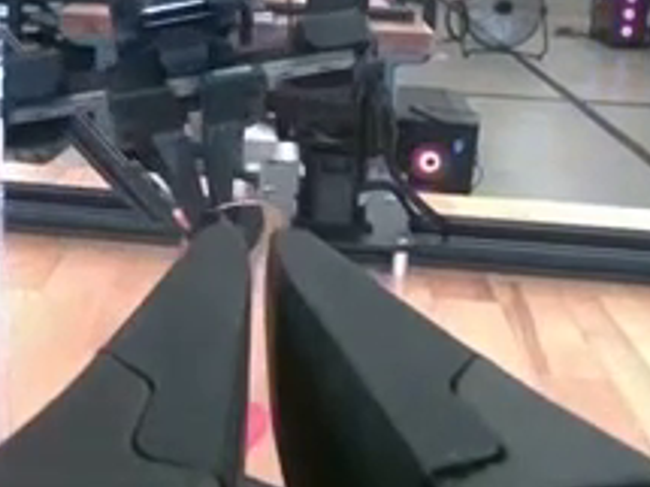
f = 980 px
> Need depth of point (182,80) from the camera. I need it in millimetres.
452
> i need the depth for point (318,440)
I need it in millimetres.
83
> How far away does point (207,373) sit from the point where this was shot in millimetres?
71
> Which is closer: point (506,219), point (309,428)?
point (309,428)
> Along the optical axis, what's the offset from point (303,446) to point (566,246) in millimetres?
782
